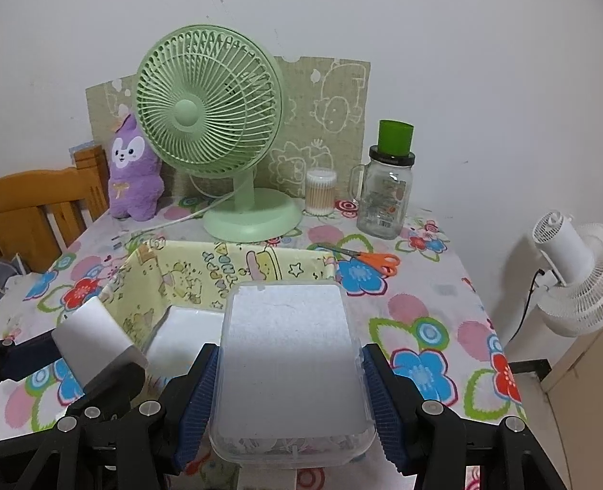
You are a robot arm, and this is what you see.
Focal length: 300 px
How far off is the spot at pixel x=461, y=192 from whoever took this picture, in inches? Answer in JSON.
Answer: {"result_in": 22.6}
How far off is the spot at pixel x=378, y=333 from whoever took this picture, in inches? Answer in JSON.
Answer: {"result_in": 12.3}
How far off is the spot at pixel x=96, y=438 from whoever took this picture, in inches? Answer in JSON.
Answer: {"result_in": 2.1}
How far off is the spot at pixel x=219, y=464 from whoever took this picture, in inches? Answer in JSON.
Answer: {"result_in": 7.3}
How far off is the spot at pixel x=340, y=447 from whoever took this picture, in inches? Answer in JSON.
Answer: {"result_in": 3.2}
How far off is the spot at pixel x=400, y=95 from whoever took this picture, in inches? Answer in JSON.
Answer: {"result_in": 19.0}
